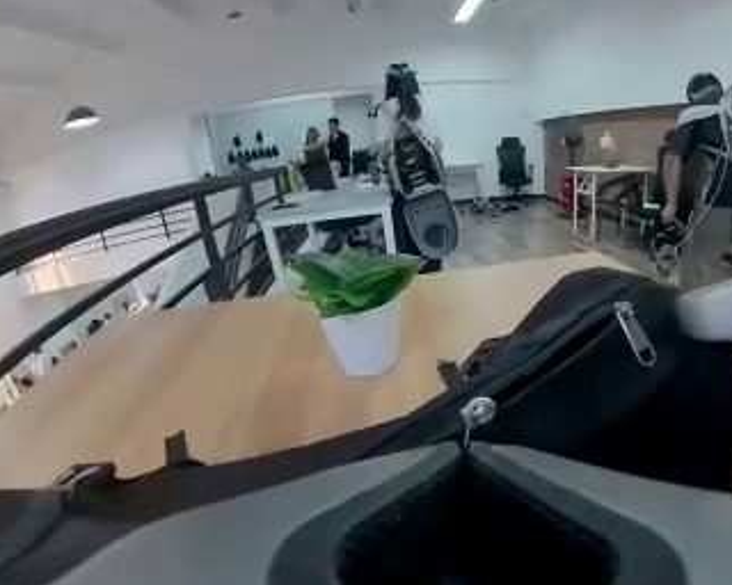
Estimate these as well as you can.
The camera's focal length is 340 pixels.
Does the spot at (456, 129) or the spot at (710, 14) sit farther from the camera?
the spot at (456, 129)
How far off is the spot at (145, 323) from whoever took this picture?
73 cm
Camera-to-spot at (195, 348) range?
59 cm
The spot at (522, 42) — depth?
432 cm
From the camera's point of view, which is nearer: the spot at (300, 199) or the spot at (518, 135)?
the spot at (300, 199)
